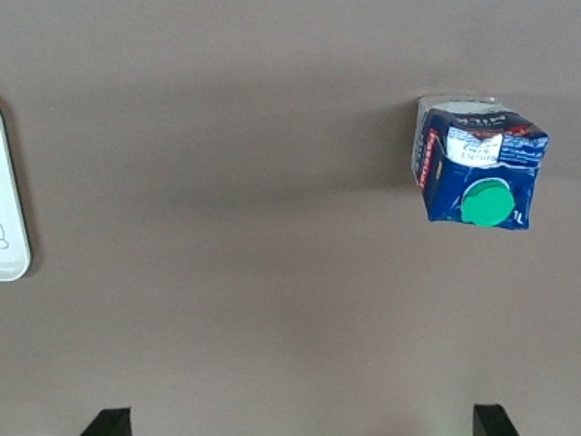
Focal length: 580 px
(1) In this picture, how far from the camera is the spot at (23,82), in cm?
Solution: 60.6
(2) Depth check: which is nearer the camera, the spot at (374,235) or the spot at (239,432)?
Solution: spot at (374,235)
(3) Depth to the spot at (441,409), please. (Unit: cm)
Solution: 67.2
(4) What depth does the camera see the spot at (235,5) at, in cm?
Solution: 53.9
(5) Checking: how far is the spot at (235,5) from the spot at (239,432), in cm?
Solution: 50.6
